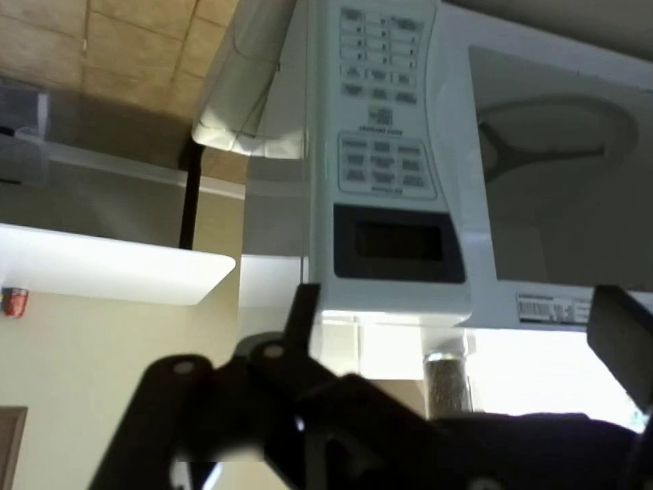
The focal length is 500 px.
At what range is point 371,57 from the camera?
35.4 cm

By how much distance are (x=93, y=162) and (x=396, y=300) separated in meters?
2.606

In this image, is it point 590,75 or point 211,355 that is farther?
point 211,355

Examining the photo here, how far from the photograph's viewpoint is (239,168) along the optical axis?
2611 millimetres

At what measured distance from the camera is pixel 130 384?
2.318 m

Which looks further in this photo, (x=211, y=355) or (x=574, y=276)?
(x=211, y=355)

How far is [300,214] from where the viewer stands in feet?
1.094

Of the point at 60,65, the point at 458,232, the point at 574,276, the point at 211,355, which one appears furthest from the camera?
the point at 211,355

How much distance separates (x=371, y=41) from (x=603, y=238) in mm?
519

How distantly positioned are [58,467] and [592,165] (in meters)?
2.300

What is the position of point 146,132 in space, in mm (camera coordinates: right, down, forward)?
(-845, -532, 2420)

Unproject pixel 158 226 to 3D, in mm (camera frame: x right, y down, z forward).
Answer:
(-844, -91, 2587)

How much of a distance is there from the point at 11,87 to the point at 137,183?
2.266ft

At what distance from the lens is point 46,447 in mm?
2117

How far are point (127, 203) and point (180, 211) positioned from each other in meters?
0.253

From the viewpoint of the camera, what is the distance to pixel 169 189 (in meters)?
2.680

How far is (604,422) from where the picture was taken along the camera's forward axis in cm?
9.2

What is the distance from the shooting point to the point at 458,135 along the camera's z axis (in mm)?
394

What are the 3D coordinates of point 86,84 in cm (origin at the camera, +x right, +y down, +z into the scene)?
(-96.9, -65.1, 210.0)

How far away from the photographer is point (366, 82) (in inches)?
13.59

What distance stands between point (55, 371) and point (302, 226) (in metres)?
2.281

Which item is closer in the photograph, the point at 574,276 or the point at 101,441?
the point at 574,276

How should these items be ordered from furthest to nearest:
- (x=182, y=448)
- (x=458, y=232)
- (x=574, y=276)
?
1. (x=574, y=276)
2. (x=458, y=232)
3. (x=182, y=448)
